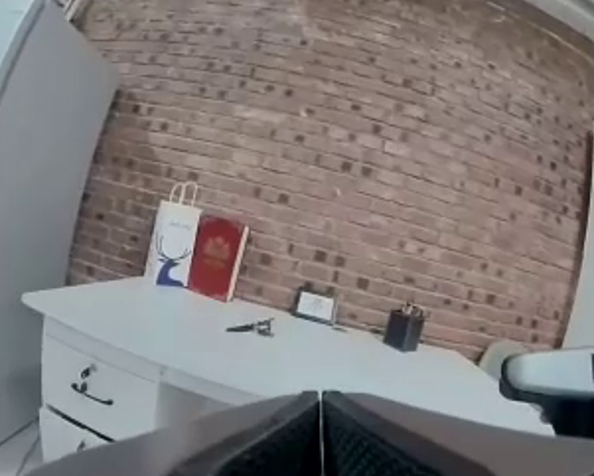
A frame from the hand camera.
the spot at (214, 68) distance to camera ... 111.1 cm
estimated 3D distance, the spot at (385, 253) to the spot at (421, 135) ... 48.3 cm
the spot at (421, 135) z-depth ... 106.3 cm
